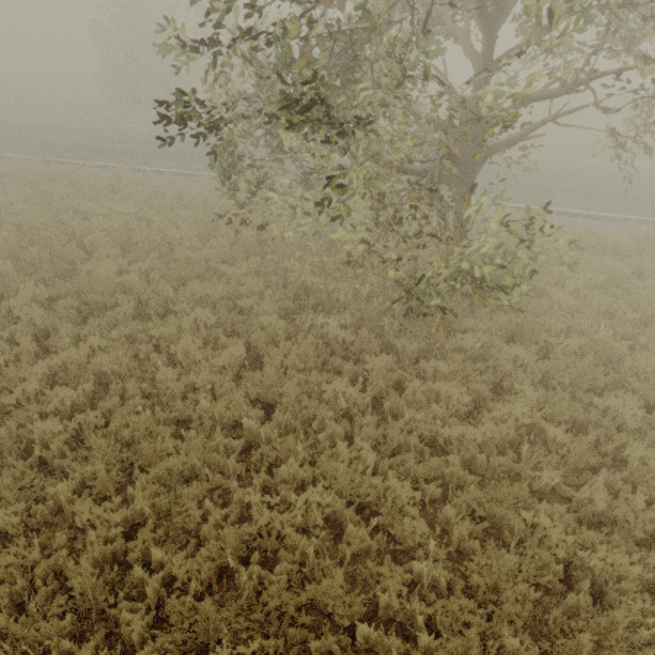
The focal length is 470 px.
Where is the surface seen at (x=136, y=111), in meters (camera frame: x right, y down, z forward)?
(-12.07, -13.50, 28.57)

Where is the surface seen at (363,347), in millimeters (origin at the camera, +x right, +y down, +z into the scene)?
(595, 369, 8242)

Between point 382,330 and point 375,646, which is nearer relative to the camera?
point 375,646

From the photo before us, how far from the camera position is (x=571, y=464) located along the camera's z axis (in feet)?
21.8

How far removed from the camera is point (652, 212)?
15.5 m

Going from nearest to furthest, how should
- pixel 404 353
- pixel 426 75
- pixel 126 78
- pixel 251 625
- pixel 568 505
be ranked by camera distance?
pixel 251 625
pixel 426 75
pixel 568 505
pixel 404 353
pixel 126 78

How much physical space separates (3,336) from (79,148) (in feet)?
51.3

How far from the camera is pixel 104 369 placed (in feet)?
24.7

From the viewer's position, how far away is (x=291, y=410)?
22.5 feet

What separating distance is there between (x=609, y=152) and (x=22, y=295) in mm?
25010

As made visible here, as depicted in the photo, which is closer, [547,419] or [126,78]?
[547,419]

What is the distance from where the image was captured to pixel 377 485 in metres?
5.73

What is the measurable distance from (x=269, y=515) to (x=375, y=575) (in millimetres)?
1354

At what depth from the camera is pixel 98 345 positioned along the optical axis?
836 cm

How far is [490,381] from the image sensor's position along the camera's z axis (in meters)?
8.02

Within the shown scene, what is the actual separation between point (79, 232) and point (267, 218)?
5186 millimetres

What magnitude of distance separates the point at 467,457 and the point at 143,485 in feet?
14.2

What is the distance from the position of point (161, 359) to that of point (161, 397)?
88 centimetres

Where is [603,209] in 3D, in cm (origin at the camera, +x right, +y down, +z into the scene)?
(846, -364, 1563)

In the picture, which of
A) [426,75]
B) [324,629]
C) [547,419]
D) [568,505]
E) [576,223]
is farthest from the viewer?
[576,223]

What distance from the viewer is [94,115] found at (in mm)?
29275

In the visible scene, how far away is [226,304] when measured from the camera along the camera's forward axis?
965cm

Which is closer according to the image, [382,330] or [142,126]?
[382,330]
